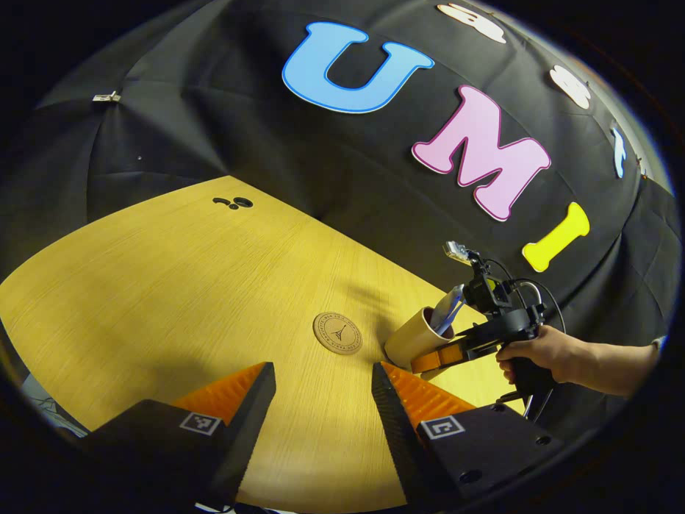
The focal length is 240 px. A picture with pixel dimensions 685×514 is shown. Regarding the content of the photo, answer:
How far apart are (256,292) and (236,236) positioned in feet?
0.531

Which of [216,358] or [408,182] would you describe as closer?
[216,358]

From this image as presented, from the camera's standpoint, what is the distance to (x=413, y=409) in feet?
0.289

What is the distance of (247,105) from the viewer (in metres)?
0.482

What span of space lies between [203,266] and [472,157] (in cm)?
65.7

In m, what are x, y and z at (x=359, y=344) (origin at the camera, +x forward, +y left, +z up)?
(0.356, -0.029, -0.160)

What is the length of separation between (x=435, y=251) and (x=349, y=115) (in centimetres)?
50.8

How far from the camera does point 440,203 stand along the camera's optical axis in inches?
23.44

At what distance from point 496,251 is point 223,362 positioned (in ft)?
2.542

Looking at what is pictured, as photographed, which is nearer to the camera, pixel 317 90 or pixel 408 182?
pixel 317 90

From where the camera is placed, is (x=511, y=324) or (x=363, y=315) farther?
(x=363, y=315)

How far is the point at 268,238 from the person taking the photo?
1.608 feet

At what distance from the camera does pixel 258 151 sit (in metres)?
0.588

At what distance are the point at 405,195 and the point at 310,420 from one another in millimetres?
603

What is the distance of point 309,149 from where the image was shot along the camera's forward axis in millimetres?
569

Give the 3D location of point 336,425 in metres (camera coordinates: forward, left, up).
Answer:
(0.213, 0.004, -0.227)

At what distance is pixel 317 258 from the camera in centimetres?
52.5

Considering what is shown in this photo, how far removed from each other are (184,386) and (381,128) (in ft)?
2.175

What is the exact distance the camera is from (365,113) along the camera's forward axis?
0.478m

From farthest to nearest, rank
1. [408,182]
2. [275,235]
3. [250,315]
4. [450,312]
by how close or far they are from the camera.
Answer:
[408,182] > [275,235] > [450,312] > [250,315]

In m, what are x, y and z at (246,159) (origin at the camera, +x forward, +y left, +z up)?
(0.611, 0.283, 0.335)

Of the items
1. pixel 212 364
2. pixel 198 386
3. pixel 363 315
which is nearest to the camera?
pixel 198 386

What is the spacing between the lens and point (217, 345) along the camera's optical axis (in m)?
0.231
